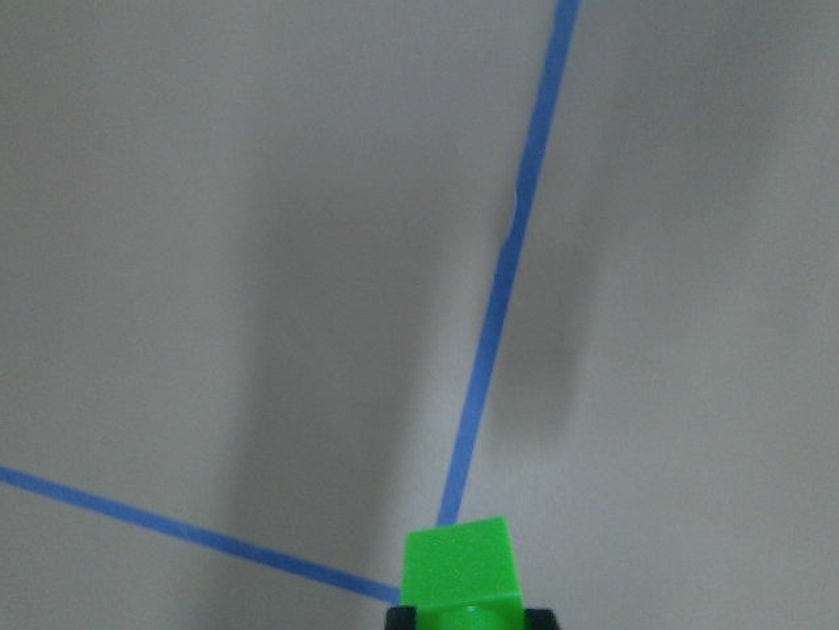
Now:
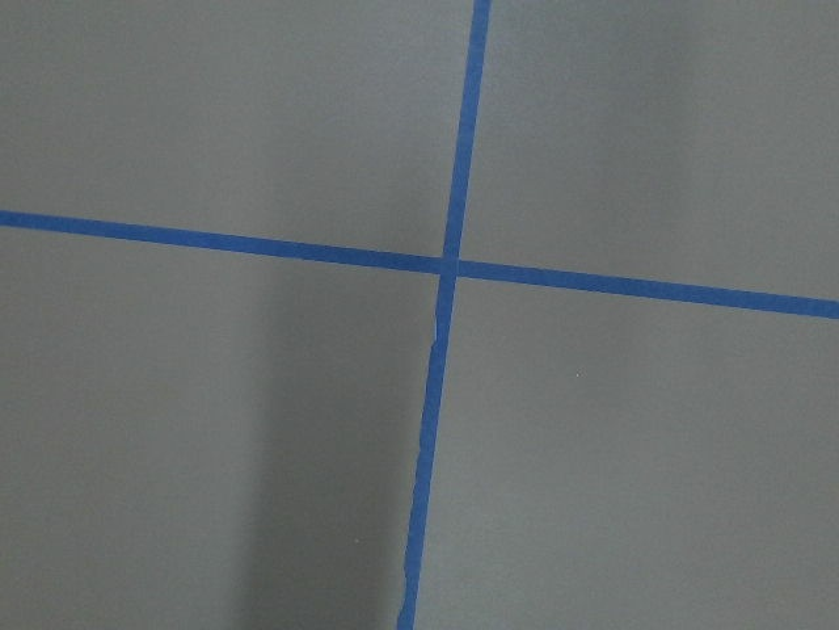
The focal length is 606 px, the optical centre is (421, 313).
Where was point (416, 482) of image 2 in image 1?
[539, 54]
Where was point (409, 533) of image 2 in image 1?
[523, 122]
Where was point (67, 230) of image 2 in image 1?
out of view
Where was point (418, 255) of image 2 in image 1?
out of view
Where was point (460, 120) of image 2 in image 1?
out of view
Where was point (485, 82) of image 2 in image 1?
out of view
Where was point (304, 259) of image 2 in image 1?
out of view
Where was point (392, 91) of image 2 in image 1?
out of view
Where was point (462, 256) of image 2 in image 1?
out of view
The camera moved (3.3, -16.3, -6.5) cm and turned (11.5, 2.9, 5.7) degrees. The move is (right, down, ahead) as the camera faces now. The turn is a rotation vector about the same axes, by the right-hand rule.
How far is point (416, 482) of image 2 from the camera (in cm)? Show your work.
Same point in image 1: (539, 54)
Lens distortion: small
With the camera's turn undone = (539, 54) rotated by (-11.5, -2.9, -5.7) degrees = (482, 181)
Disparity in y = 181 - 482 = -301 px
Pixels from centre = 181 - 313 = -132 px
Depth = (focal length * move down - pixels from centre * move ahead) / disparity = (606 * (-16.3) - (-132) * (-6.5)) / (-301) = (-9877.8 - 858) / (-301) = -10735.8 / (-301) = 35.7 cm
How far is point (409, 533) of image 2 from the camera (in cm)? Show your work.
Same point in image 1: (523, 122)
Lens distortion: small
With the camera's turn undone = (523, 122) rotated by (-11.5, -2.9, -5.7) degrees = (475, 243)
Disparity in y = 243 - 533 = -290 px
Pixels from centre = 243 - 313 = -70 px
Depth = (focal length * move down - pixels from centre * move ahead) / disparity = (606 * (-16.3) - (-70) * (-6.5)) / (-290) = (-9877.8 - 455) / (-290) = -10332.8 / (-290) = 35.6 cm
